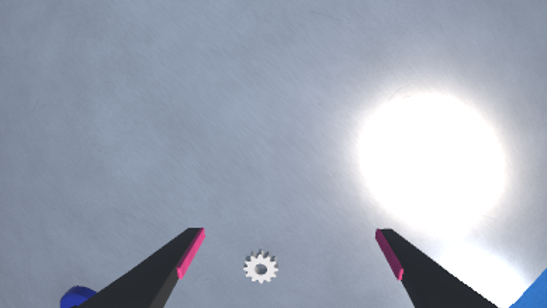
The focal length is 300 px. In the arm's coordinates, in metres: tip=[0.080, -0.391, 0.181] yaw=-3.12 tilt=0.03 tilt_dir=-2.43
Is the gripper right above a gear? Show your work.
Gear: at (260, 272)
Going straight down, the gripper lands at: (287, 173)
Offset right in the image ≈ -0.025 m
Offset up in the image ≈ -0.093 m
Image right, in the arm's axes = (cos(yaw), sin(yaw)) = (cos(-3.12), sin(-3.12)) = (-1.000, -0.022)
Image up, in the arm's axes = (-sin(yaw), cos(yaw)) = (0.022, -1.000)
Move = offset right × image right + offset up × image up = -0.025 × (-1.000, -0.022) + (-0.093) × (0.022, -1.000) = (0.023, 0.094) m
Target = tip + move = (0.080, -0.391) + (0.023, 0.094) = (0.103, -0.297) m
Length of the move = √(0.023² + 0.094²) = 0.097 m
Lined up (within 0.02 m)? 0.097 ≥ 0.02, so no
